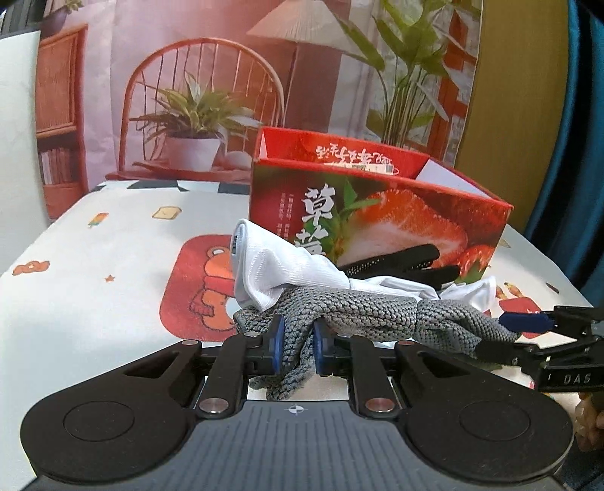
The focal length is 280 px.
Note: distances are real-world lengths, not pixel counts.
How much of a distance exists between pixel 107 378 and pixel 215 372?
0.110 ft

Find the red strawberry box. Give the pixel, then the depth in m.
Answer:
[381,212], 0.257 m

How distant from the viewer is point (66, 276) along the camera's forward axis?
0.800ft

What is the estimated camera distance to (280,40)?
506 millimetres

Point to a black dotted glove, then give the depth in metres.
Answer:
(399,261), 0.263 metres

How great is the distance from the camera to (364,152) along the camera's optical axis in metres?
0.442

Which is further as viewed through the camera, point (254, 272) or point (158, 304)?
point (158, 304)

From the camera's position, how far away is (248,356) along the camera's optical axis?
0.092 metres

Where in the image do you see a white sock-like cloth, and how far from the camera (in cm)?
(279,264), 15.5 cm

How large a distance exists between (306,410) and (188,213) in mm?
399

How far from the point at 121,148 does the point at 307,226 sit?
619 mm

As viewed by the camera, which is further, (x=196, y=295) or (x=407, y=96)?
(x=407, y=96)

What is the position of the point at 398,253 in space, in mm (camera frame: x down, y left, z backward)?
(-1, -102, -270)

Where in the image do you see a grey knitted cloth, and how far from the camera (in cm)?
[362, 314], 15.7 cm

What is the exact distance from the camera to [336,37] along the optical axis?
510 mm

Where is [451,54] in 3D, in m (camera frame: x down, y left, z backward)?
(-0.537, -0.414, -0.527)

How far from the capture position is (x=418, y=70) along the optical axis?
0.558 meters

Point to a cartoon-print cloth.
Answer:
(113, 257)

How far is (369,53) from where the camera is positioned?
53.7cm

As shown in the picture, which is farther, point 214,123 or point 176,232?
point 214,123

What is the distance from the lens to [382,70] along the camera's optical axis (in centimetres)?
56.2

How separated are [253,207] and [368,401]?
0.683 ft
